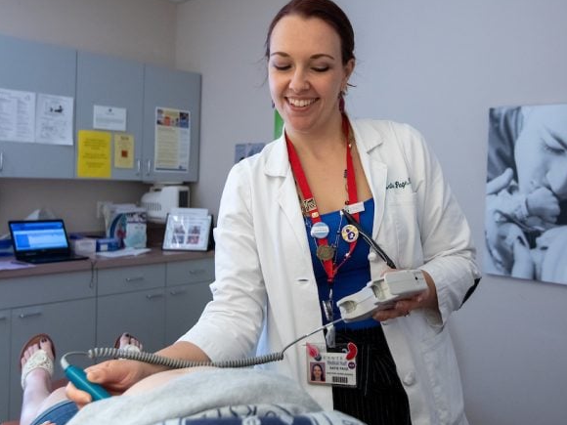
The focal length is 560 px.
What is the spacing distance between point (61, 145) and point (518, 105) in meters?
2.42

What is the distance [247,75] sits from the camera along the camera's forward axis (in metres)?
3.69

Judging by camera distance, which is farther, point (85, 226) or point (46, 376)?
point (85, 226)

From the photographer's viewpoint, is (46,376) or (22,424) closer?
(22,424)

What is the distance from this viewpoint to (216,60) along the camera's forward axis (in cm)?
388

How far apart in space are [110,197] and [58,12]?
121 cm

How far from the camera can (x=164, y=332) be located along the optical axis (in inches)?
134

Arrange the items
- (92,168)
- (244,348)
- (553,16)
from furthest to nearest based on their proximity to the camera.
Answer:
1. (92,168)
2. (553,16)
3. (244,348)

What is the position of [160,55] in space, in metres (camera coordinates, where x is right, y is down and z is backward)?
(-0.88, -1.14, -4.10)

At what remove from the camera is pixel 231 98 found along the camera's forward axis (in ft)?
12.4

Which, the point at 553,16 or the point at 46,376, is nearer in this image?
the point at 46,376

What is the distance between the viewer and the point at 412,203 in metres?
1.28

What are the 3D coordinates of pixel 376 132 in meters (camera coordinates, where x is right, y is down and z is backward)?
(0.23, -0.20, -1.38)

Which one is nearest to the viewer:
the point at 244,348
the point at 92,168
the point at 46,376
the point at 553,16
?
the point at 244,348

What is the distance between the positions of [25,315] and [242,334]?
6.57 ft

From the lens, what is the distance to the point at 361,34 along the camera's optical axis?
9.89 ft

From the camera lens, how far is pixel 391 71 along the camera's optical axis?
289 cm

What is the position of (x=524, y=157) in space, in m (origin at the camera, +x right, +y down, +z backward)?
(1.03, -0.23, -2.37)

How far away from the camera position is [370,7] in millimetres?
2976

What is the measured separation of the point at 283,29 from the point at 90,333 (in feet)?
7.72

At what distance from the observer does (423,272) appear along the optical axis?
116cm

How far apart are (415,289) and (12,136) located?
8.60ft

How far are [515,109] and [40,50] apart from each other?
2461 mm
